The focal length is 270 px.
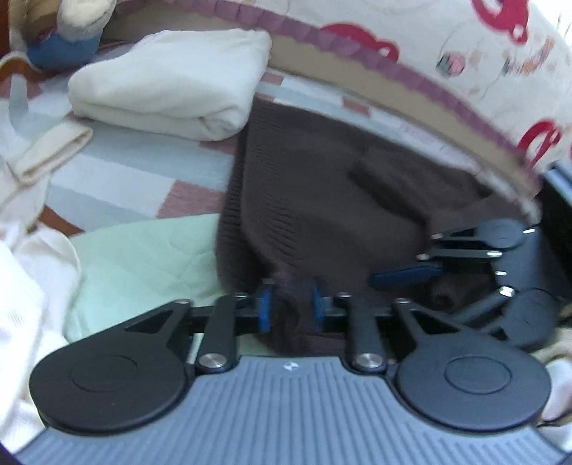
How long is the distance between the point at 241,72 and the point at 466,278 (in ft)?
1.258

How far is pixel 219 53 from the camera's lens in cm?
37.7

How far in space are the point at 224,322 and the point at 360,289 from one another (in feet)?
0.537

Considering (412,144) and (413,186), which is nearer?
(413,186)

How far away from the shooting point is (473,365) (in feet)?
0.165

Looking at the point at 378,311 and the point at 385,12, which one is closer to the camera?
the point at 378,311

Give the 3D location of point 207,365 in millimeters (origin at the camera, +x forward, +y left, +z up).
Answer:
(58, 21, -37)

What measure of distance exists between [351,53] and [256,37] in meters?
0.221

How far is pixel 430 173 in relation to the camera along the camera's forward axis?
40.6 centimetres

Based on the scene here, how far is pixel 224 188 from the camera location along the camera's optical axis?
0.283 metres

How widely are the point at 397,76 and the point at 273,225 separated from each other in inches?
21.65

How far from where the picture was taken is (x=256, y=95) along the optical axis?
0.446 metres

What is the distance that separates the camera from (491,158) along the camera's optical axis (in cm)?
65.2

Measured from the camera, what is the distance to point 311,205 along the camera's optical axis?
276mm

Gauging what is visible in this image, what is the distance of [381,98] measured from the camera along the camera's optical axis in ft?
1.966

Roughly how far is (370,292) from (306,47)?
22.01 inches

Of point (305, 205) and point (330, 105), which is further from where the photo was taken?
point (330, 105)

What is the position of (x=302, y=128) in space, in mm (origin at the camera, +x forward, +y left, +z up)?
(373, -18, 133)

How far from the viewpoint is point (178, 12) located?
465mm

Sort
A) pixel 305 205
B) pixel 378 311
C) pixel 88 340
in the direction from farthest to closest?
pixel 305 205
pixel 378 311
pixel 88 340

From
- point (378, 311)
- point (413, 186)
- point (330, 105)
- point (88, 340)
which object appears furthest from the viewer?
point (330, 105)

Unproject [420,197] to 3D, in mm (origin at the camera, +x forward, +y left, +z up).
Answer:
(327, -175, 31)

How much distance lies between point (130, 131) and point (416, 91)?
24.88 inches
